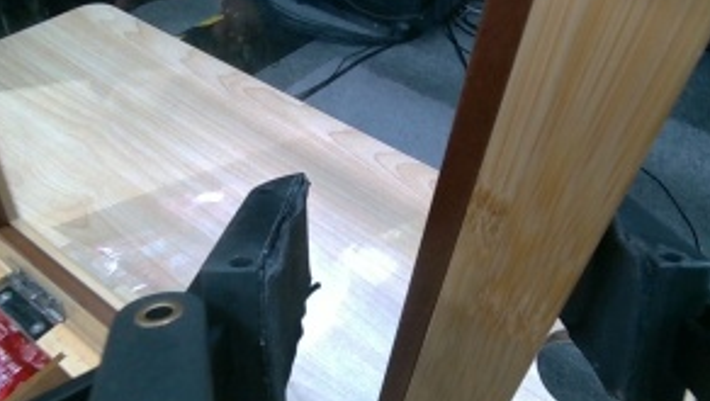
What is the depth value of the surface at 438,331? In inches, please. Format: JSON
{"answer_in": 3}
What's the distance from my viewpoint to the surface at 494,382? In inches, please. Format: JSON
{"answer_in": 3}
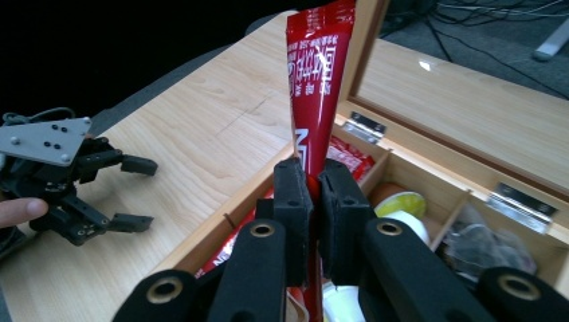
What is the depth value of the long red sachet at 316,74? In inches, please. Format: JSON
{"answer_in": 4}
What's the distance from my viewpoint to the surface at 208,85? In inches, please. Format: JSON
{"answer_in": 19}
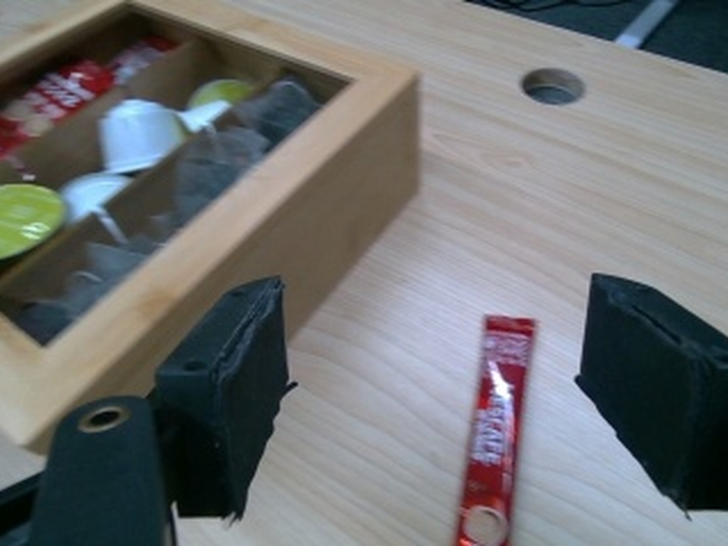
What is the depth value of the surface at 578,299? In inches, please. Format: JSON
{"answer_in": 10}
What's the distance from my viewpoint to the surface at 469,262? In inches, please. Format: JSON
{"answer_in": 11}
